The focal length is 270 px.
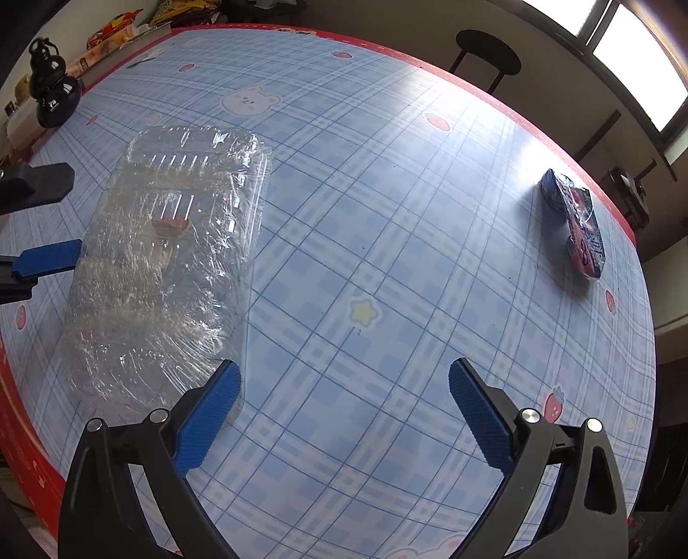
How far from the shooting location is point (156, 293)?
124mm

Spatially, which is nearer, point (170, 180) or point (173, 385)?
point (173, 385)

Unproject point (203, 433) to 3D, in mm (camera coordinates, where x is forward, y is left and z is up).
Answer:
(80, 54, -57)

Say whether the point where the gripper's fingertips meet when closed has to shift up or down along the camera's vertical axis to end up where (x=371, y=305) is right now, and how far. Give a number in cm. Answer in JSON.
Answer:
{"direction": "up", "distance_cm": 2.6}

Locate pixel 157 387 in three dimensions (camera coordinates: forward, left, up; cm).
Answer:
(11.0, 10.1, -5.5)

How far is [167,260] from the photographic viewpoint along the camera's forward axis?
130 mm

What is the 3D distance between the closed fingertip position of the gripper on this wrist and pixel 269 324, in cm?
4.3

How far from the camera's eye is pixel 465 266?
0.160 meters

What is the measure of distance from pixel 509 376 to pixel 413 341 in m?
0.073

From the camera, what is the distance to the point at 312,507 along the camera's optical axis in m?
0.103

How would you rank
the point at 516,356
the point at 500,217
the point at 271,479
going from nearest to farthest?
the point at 271,479 < the point at 516,356 < the point at 500,217

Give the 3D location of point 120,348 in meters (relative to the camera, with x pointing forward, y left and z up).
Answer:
(0.110, 0.129, -0.037)

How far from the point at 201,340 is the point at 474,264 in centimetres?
17.1

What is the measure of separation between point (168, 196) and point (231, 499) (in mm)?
193

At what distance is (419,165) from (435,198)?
0.033m

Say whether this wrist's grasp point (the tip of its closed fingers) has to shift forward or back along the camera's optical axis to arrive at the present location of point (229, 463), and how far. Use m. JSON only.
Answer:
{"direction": "back", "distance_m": 0.024}

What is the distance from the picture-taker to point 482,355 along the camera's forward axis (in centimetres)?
14.1

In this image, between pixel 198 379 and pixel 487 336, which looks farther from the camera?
pixel 487 336

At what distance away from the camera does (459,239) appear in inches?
6.54

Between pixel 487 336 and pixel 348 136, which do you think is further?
pixel 348 136

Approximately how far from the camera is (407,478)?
0.113 m

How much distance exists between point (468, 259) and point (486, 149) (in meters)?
0.142

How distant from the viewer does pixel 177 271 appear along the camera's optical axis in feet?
0.424

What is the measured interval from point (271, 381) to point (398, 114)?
0.799 ft

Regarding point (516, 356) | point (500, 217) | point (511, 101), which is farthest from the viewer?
point (511, 101)

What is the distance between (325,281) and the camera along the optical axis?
0.477 feet

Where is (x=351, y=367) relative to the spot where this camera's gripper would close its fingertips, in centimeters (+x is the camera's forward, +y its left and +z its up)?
(0.2, -0.3, -0.5)
